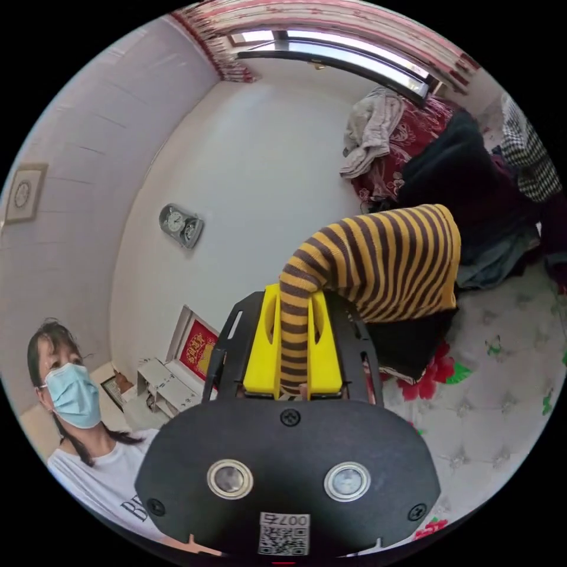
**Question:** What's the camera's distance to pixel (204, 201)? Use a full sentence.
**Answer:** Pixel (204, 201) sits 54.3in from the camera.

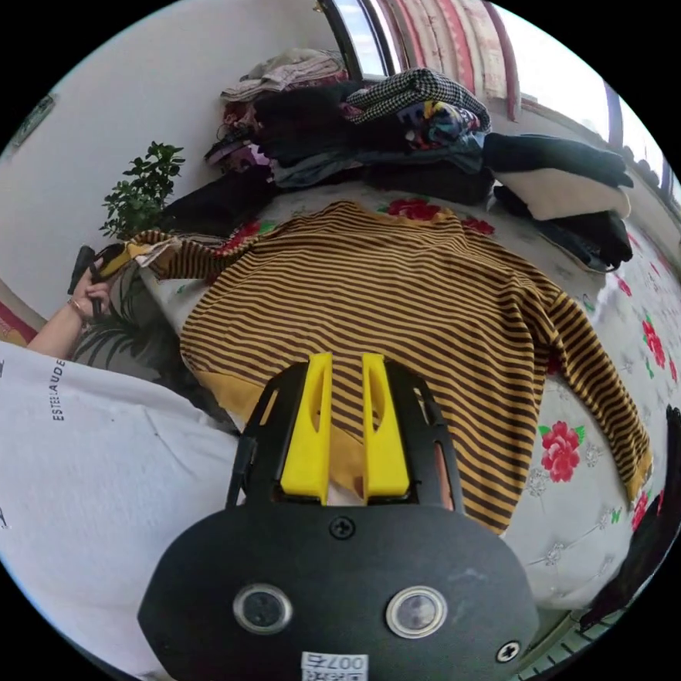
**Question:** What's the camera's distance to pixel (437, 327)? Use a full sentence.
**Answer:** Pixel (437, 327) sits 14.3in from the camera.

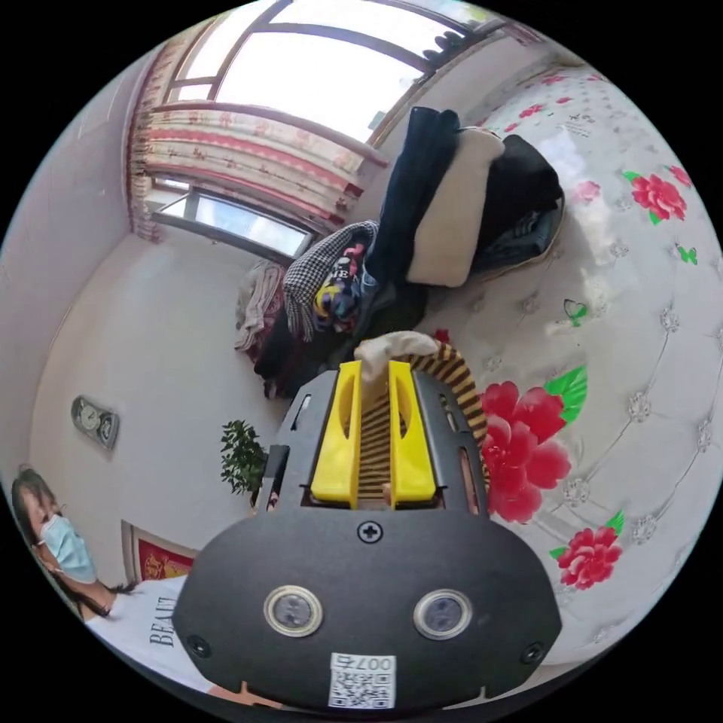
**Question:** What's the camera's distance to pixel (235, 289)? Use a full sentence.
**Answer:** Pixel (235, 289) sits 71.4in from the camera.

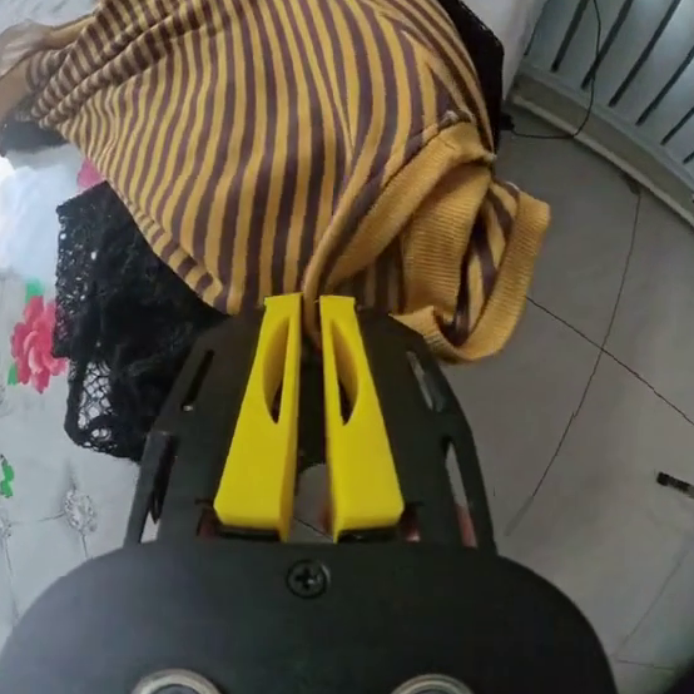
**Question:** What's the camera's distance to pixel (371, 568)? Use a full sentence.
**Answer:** Pixel (371, 568) sits 2.0in from the camera.

